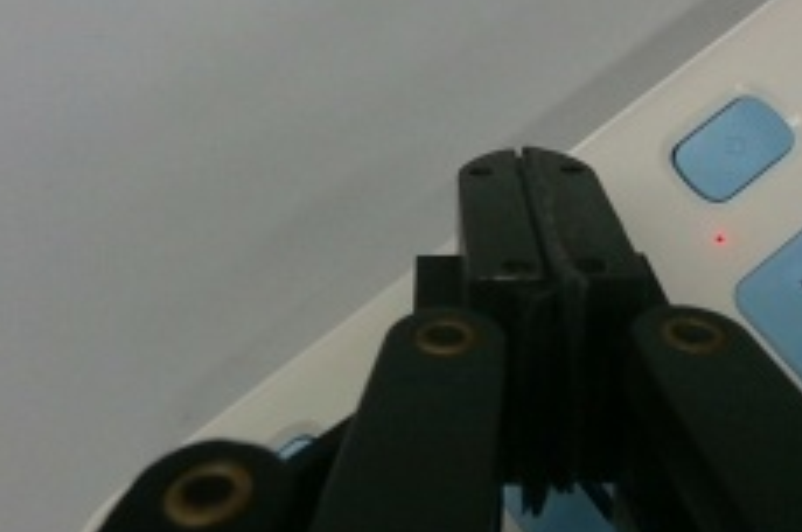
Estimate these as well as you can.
Suppose the image is mirrored so that its left and right trade places. Is the tiny red light at pixel (719, 239) then on the left or right side? left
Which half of the photo would a careless crop have to discard to lose the small blue switch button at pixel (737, 152), right or left? right
Scanning the photo bottom row first and moving up, which gets encountered later, the tiny red light at pixel (719, 239) or the small blue switch button at pixel (737, 152)? the small blue switch button
